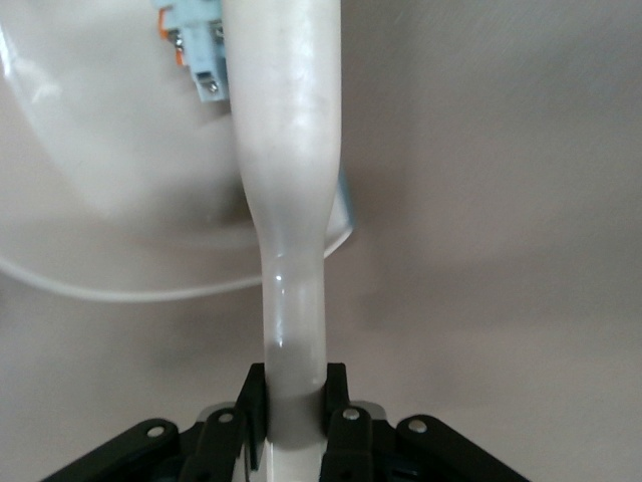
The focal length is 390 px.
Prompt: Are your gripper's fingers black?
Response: Yes, they're black.

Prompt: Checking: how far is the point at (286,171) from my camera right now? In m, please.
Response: 0.147 m.

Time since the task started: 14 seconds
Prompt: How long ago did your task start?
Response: 14 seconds ago

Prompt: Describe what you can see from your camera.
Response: A smooth, whitish object with a wide upper part and a narrower lower part runs down the middle of the view, between my black gripper fingers. Behind it on the left are a pale, translucent item with a curved white edge and a small light-blue part with orange bits. The background is a plain greyish-beige surface.

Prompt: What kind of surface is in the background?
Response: A plain, greyish-beige surface

